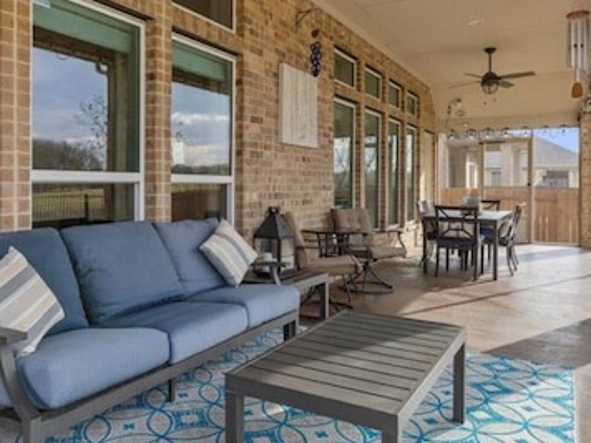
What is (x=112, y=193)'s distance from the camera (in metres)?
3.45

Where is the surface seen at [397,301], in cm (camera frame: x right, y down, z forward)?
(93, 72, 511)

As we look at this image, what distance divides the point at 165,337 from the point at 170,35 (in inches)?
86.8

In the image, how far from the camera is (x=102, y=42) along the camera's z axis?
3.22 meters

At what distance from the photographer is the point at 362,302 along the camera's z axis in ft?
16.4

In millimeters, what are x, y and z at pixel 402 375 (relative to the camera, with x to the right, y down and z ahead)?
(377, 543, 2011)

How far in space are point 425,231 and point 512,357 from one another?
341 cm

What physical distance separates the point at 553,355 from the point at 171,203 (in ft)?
9.05

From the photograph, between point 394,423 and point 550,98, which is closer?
point 394,423

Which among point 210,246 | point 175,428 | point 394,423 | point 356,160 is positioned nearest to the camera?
point 394,423

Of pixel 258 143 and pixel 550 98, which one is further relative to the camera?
pixel 550 98

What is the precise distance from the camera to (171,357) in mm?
2410

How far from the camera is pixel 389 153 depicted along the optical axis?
8.27 meters

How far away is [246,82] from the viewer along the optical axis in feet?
14.9

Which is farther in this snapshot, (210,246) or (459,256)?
(459,256)

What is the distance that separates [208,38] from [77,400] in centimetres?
296

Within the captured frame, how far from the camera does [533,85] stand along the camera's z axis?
10.1m

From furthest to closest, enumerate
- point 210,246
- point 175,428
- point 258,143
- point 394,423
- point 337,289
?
point 337,289 > point 258,143 > point 210,246 > point 175,428 > point 394,423

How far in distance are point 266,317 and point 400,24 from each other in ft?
15.8

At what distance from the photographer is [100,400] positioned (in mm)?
2066

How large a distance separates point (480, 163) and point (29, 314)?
10.4 metres

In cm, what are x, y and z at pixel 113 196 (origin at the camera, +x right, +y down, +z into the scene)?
(-120, -17, 347)

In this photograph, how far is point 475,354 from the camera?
3682mm
